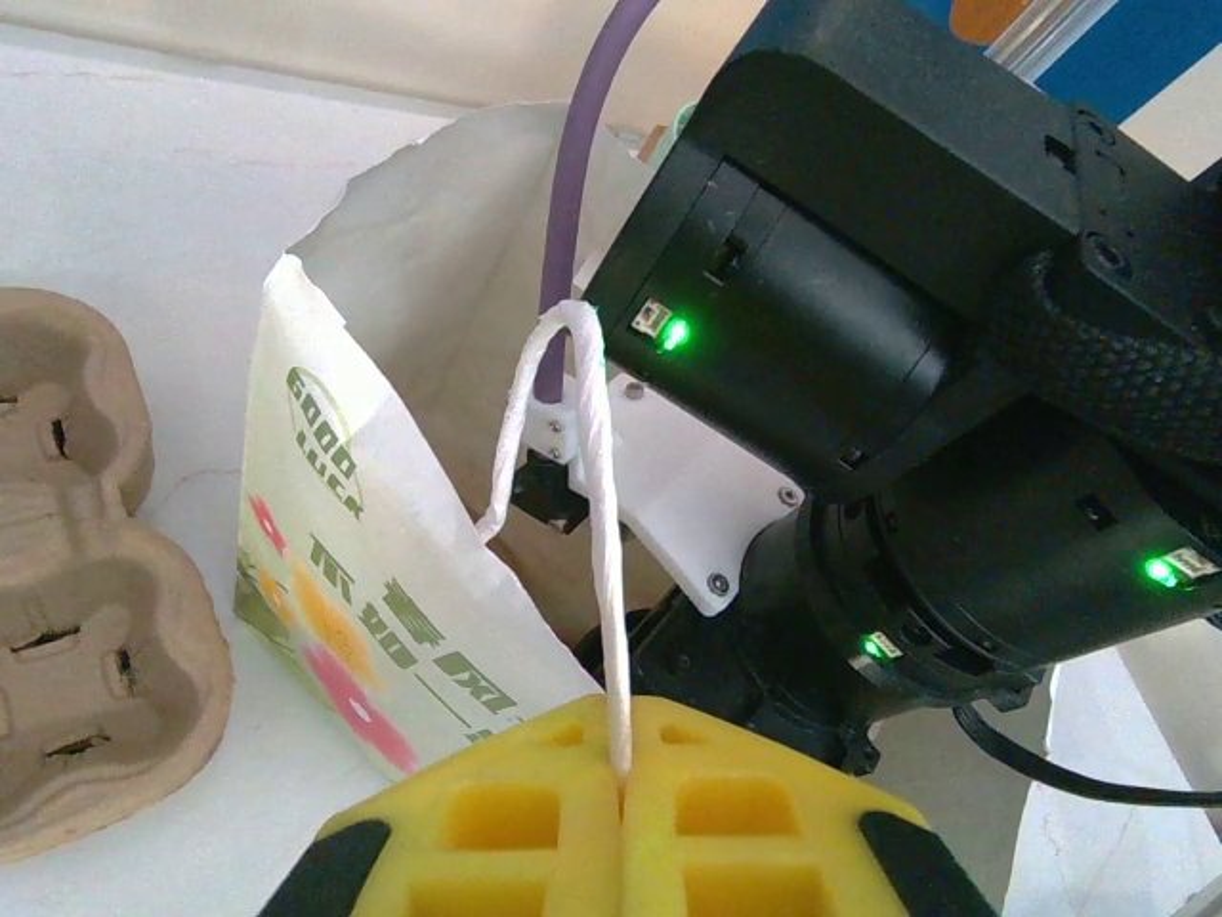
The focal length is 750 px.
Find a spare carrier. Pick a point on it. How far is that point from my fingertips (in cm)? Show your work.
Where the fingertips would meet: pixel (624, 736), depth ≈ 9.4 cm
Spare carrier: pixel (77, 574), depth ≈ 27.8 cm
Ahead = object depth − fingertip depth = 27.8 − 9.4 = 18.4 cm
Right of the fingertips ≈ -20.2 cm
Down from the fingertips ≈ 0.9 cm
Distance = √(ahead² + right² + down²) = √(18.4² + (-20.2)² + 0.9²) = 27.3 cm
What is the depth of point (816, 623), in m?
0.173
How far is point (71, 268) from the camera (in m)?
0.398
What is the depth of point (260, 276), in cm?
44.8
